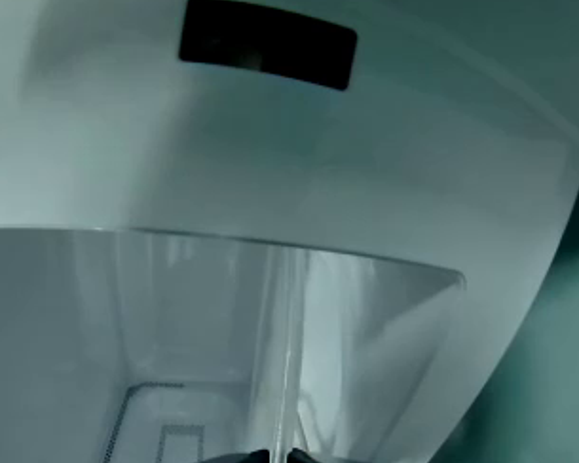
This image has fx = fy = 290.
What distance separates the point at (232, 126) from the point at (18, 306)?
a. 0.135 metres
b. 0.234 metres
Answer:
b. 0.234 metres
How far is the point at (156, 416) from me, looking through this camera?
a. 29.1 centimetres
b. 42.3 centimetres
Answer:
a. 29.1 centimetres
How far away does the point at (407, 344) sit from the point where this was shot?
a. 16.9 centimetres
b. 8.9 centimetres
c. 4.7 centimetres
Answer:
b. 8.9 centimetres
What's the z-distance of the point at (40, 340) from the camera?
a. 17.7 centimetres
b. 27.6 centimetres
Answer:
a. 17.7 centimetres
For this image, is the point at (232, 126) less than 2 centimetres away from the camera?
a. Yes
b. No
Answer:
b. No
